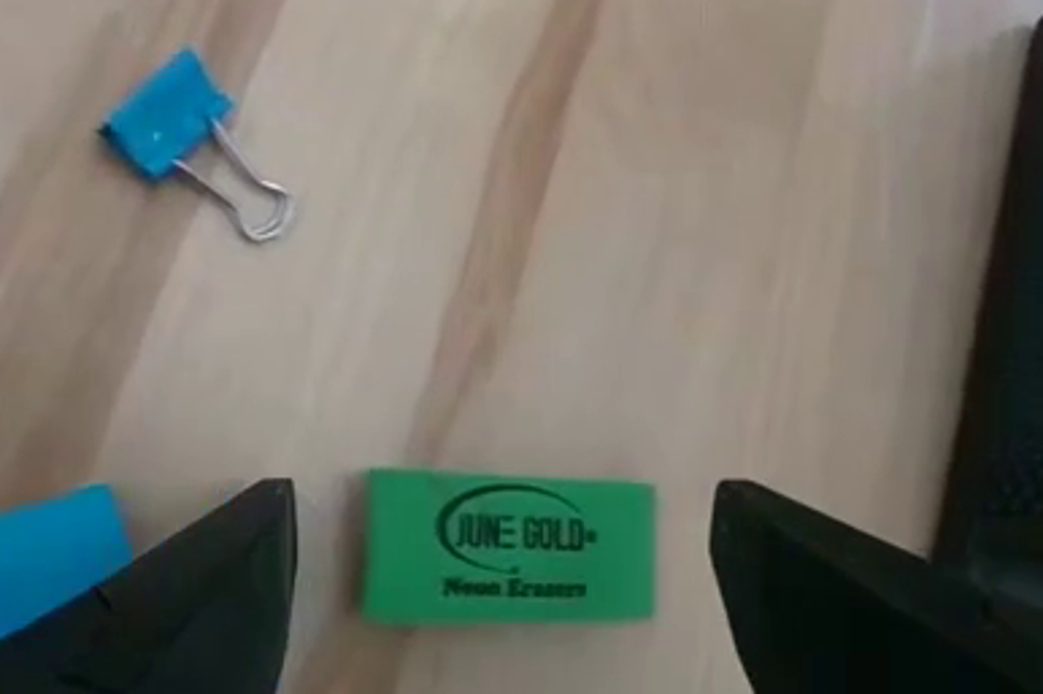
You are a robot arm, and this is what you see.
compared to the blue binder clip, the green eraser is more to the right in this shot.
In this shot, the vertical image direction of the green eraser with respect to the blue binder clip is down.
